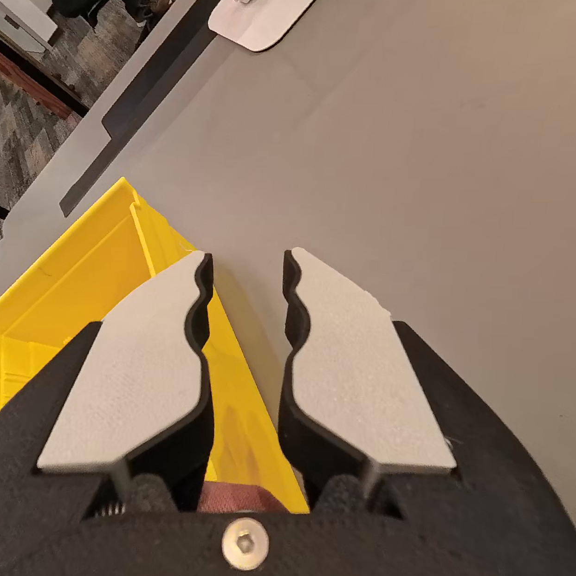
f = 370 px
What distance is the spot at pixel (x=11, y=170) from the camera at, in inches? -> 101.5 in
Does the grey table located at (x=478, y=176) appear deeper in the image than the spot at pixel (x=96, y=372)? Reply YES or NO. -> YES
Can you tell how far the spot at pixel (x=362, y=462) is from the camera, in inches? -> 2.5 in
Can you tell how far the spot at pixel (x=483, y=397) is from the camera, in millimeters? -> 218 mm
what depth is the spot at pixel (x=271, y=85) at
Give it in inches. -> 15.5 in
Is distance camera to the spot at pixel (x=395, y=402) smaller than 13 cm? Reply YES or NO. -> YES
